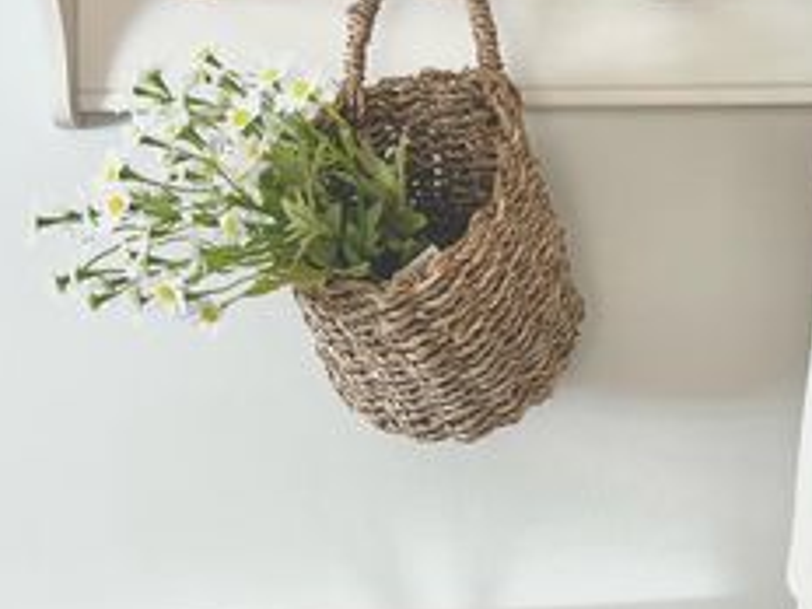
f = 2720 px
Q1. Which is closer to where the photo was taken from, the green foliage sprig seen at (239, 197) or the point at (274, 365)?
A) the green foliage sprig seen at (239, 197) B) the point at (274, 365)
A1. A)

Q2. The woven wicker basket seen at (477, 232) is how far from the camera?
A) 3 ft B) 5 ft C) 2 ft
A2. B)

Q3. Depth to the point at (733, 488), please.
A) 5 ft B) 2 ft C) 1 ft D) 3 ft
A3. A)

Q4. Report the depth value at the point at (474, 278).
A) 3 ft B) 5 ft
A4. B)

